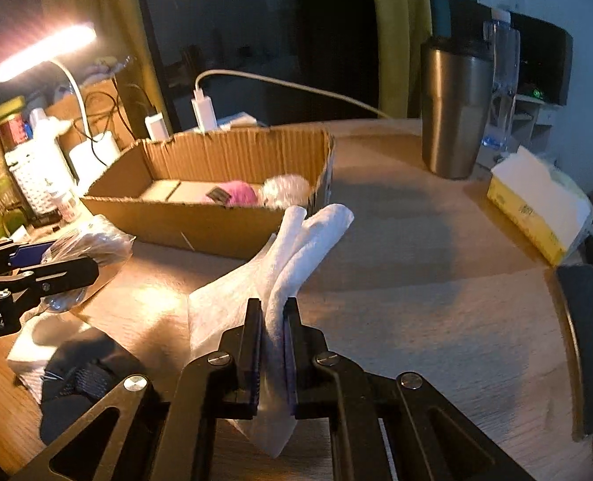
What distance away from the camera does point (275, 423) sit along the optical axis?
0.093 m

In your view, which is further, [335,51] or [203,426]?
[335,51]

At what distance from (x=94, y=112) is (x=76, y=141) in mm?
67

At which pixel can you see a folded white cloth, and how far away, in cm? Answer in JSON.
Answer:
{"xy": [301, 245], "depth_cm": 12.5}

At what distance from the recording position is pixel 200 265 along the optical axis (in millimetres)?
235

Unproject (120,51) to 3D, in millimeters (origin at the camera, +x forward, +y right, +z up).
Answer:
(363, -346, 385)

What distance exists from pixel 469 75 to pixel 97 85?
535 millimetres

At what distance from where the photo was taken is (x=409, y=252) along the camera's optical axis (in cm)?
22.1

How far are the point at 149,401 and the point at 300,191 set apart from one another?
19.8 centimetres

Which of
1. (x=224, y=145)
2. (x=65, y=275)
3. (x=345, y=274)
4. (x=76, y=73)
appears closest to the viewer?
(x=65, y=275)

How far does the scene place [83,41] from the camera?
193 millimetres

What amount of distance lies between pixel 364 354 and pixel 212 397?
0.129 metres

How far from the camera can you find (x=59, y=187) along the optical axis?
27.6 centimetres

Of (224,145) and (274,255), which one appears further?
(224,145)

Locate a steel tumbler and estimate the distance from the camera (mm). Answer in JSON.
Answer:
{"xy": [453, 118], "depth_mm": 237}

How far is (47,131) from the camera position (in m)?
0.284

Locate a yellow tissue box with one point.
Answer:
(539, 210)

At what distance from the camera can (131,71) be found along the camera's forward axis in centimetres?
40.3

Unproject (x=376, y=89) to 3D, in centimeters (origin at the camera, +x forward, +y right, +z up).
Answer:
(79.9, 28.2, 50.7)

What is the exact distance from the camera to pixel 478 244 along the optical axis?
8.48 inches
